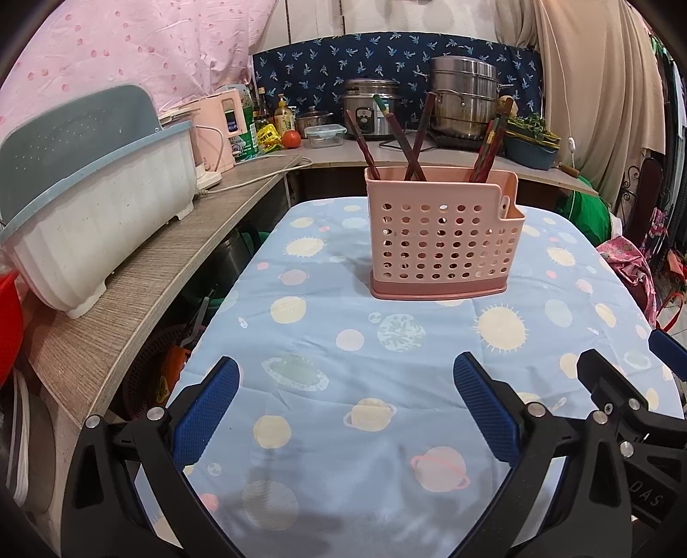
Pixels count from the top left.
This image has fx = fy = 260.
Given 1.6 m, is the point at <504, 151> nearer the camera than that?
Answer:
Yes.
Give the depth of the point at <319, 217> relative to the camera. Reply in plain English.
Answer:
Close to 0.514 m.
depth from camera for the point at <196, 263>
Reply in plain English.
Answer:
Its depth is about 0.318 m.
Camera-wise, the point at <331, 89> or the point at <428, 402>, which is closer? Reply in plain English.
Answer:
That would be the point at <428, 402>.
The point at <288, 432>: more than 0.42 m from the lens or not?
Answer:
No.
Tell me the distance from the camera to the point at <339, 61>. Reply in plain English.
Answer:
Somewhere near 0.928 m.
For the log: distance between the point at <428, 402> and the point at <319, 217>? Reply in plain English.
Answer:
About 0.403 m apart.
